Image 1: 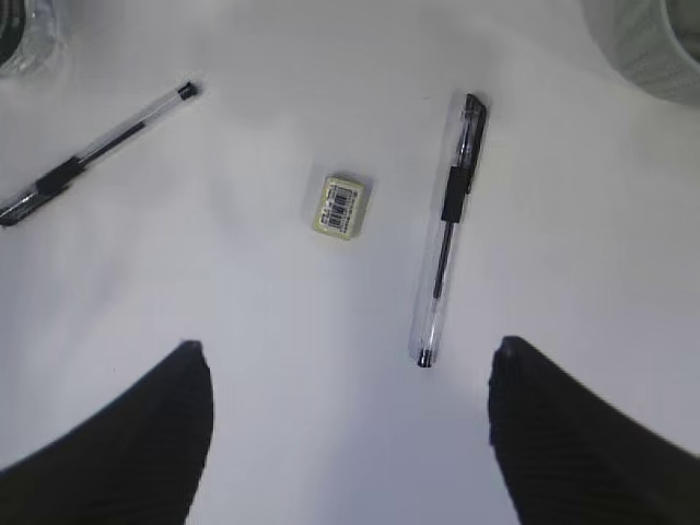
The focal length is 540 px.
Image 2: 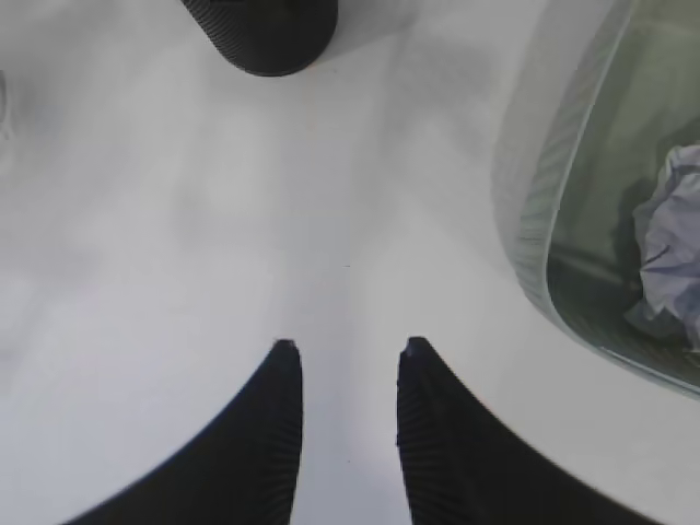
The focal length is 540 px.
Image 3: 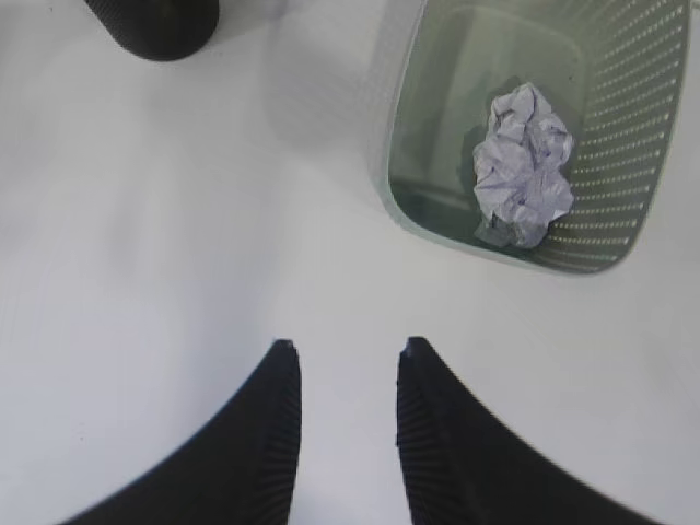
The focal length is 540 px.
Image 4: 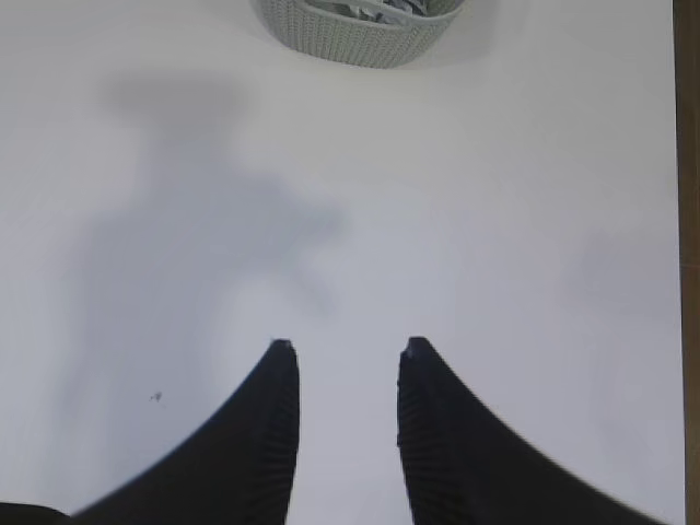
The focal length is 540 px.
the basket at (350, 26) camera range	0.357 meters
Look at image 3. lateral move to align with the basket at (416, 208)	right 0.053 meters
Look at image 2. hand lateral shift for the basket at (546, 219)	right 0.086 meters
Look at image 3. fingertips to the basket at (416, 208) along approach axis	0.254 meters
